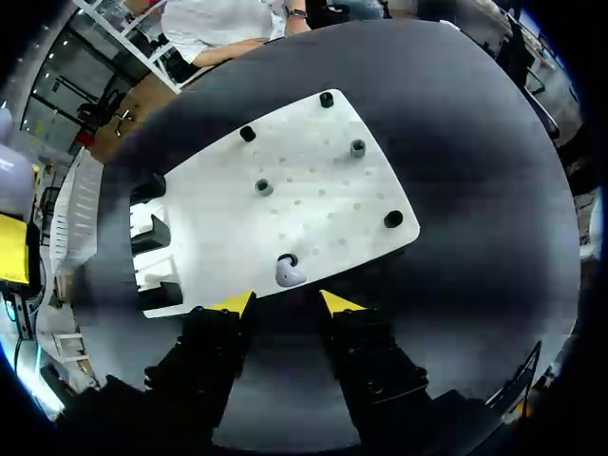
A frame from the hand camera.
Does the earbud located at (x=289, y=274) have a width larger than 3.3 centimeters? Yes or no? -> no
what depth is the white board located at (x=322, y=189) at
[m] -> 0.15 meters, roughly.
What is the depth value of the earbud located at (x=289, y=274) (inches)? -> That's 5 inches.
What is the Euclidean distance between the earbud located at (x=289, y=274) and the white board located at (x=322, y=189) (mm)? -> About 69 millimeters, straight-line.
